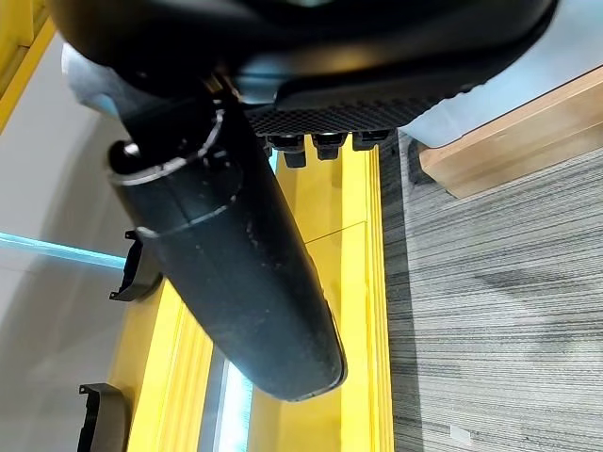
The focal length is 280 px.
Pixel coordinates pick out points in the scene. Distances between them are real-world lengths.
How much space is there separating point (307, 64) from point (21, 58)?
0.875 meters

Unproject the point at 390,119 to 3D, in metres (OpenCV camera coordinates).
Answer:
(0.023, -0.030, 0.073)

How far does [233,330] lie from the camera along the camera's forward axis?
83mm

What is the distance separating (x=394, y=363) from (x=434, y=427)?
0.157 metres

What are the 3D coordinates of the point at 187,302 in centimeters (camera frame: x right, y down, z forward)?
(-3.1, 1.9, 7.8)

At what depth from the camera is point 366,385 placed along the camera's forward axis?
586mm

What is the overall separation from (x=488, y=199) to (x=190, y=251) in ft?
2.664

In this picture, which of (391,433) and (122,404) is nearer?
(122,404)

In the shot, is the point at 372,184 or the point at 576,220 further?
the point at 372,184

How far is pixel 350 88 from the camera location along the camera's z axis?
0.184 feet

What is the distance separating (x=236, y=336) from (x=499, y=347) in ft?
2.321

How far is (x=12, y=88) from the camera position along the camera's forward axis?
0.568m

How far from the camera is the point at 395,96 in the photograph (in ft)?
0.197

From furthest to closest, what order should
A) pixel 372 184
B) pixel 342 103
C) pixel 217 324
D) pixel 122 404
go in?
pixel 372 184 → pixel 122 404 → pixel 217 324 → pixel 342 103

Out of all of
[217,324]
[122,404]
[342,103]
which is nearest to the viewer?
[342,103]

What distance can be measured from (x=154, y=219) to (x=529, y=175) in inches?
31.87

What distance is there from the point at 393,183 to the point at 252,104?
3.163 feet

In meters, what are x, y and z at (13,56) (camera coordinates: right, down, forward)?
(-0.597, -0.369, 0.574)

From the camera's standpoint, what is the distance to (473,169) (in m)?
0.629

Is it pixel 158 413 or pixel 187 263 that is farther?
pixel 158 413

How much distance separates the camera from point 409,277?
0.809m

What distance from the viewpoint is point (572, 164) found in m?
0.589

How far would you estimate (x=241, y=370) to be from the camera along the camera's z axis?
0.314ft
